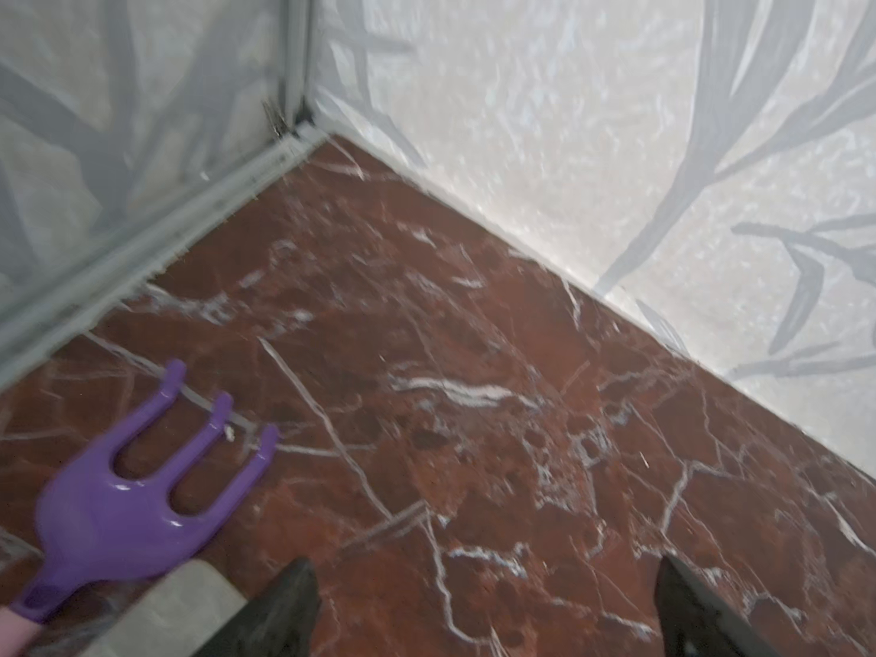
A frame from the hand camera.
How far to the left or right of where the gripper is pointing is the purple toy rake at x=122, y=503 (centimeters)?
I need to move sideways to line up with the purple toy rake at x=122, y=503, and the move is 17 cm to the left.
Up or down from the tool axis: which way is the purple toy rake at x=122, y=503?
In the tool frame, the vertical direction toward the purple toy rake at x=122, y=503 is down.
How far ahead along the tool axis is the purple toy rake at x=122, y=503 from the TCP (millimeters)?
The forward offset of the purple toy rake at x=122, y=503 from the gripper's fingertips along the approach axis is 82 mm.
